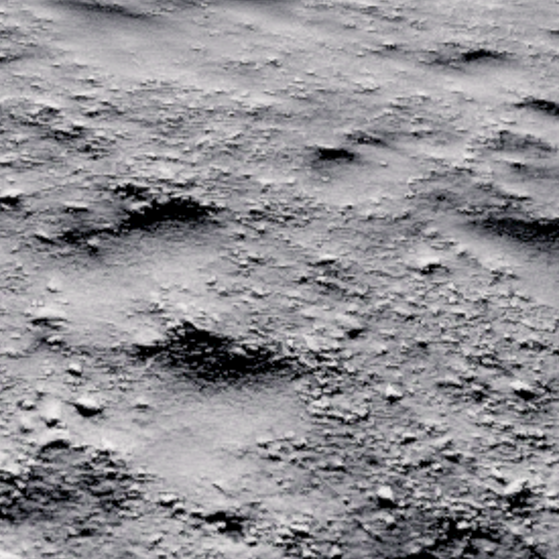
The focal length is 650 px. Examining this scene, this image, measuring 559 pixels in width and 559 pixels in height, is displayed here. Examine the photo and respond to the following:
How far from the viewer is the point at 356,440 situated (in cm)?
275

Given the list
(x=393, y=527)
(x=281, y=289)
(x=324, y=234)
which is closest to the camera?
(x=393, y=527)

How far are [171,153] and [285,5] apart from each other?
3.34 meters

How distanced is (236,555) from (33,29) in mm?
4540

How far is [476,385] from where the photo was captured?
314cm

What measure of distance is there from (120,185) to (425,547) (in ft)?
7.91

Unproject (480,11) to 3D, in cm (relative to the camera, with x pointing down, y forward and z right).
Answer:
(-289, 744, 207)

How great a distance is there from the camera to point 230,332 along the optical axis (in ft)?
9.92

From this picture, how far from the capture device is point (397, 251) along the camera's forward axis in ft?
12.4

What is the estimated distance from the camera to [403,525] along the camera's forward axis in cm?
251

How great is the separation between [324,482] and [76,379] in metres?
1.07

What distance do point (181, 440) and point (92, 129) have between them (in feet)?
7.79

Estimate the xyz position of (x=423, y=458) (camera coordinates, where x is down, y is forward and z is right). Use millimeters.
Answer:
(717, 2761, 549)

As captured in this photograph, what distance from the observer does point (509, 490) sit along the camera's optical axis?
8.99 feet

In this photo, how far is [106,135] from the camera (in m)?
4.05

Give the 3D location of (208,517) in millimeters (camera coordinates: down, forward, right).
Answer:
(850, 2326, -270)

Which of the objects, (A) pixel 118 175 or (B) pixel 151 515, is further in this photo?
(A) pixel 118 175

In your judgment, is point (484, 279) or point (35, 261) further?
point (484, 279)

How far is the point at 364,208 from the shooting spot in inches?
158

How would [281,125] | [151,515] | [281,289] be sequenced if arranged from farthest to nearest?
[281,125], [281,289], [151,515]

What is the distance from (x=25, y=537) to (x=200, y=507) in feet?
2.04

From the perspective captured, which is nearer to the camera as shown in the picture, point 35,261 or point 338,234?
point 35,261

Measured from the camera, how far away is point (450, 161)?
15.3ft
